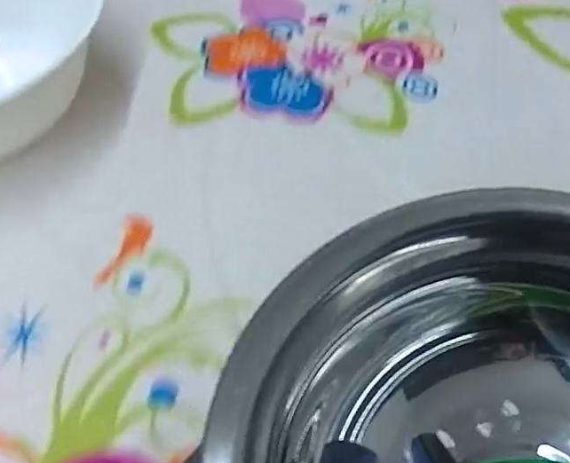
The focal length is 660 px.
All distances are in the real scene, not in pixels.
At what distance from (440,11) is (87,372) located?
24.3cm

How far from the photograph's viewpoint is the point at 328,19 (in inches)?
12.24

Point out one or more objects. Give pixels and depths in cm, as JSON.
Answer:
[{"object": "floral tablecloth", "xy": [324, 145], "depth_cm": 26.2}, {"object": "steel bowl", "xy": [546, 322], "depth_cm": 15.4}]

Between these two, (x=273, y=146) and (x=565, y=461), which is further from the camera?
(x=273, y=146)

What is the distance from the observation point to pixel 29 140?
25.0 centimetres

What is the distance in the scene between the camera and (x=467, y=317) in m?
0.15

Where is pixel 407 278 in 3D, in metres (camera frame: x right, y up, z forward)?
(0.027, -0.010, 0.146)

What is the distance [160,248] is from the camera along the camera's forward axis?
0.23 metres

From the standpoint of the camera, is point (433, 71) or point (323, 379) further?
point (433, 71)

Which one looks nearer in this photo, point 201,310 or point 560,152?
point 201,310

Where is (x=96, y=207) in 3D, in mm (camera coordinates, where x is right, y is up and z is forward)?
(-71, 10, 241)

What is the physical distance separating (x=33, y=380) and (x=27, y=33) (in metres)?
0.17

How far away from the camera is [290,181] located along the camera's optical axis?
250 millimetres

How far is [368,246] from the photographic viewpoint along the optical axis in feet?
0.47

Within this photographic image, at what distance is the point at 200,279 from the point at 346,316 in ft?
0.30

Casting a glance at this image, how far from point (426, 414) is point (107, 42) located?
232 mm

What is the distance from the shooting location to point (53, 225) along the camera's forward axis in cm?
23.6

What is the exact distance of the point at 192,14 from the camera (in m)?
0.31
